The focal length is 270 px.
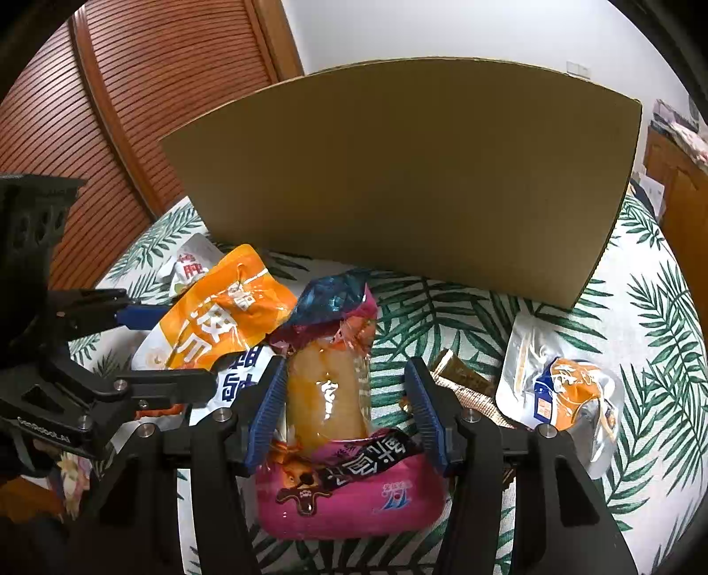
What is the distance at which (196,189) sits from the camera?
0.19m

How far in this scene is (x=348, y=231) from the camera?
160mm

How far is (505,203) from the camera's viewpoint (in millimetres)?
99

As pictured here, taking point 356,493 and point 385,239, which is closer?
point 356,493

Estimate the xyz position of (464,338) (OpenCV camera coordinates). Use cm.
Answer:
(6.2, 2.3, 13.2)

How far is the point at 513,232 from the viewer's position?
0.11 meters

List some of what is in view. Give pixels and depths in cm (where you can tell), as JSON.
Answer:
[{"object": "gold wrapper", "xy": [465, 381], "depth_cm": 11.3}, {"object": "clear window", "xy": [328, 398]}, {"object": "blue foil wrapper", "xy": [336, 291], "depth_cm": 12.7}, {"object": "box", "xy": [421, 176], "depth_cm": 11.0}, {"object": "wooden slatted door", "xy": [111, 110]}, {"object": "silver pouch", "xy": [558, 389], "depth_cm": 8.4}]

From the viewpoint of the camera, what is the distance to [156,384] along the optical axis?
0.10 m

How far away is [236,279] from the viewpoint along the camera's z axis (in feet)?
0.50

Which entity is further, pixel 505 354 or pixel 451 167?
pixel 505 354

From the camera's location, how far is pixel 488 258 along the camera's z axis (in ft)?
0.42

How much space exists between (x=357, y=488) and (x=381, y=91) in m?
0.15

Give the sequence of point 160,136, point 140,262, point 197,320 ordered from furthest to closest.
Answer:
1. point 160,136
2. point 140,262
3. point 197,320

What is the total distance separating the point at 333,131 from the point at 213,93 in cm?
95.1

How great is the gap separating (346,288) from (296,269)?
0.258 feet

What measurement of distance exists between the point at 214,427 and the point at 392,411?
0.08 metres

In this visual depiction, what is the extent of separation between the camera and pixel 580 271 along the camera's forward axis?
100mm

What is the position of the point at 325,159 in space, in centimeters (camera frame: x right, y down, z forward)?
(-1.1, -6.6, 12.4)
